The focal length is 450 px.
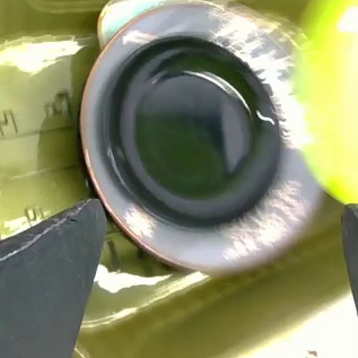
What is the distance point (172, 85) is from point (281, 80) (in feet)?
0.311

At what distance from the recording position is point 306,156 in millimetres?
358

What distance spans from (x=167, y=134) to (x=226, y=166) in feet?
0.167

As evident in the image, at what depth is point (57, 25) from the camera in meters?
0.357

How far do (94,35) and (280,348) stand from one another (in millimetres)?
339

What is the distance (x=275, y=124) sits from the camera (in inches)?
14.00

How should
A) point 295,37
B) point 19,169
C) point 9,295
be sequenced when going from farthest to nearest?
point 295,37
point 19,169
point 9,295

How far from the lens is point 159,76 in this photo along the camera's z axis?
1.089 ft

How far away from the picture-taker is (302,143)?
35.8 cm

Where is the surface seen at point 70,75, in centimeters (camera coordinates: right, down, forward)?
(-8.7, -8.5, 37.3)

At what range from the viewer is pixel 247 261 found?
0.322m

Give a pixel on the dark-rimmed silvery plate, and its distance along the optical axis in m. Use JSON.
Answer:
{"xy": [194, 130], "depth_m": 0.339}

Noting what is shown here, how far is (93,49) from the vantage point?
38.1cm

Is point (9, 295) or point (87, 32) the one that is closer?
point (9, 295)

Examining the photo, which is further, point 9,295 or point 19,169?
point 19,169

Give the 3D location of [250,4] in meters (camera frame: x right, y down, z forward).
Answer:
(0.070, -0.172, 0.423)

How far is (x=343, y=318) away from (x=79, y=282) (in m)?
0.414

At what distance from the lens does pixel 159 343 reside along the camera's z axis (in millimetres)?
290
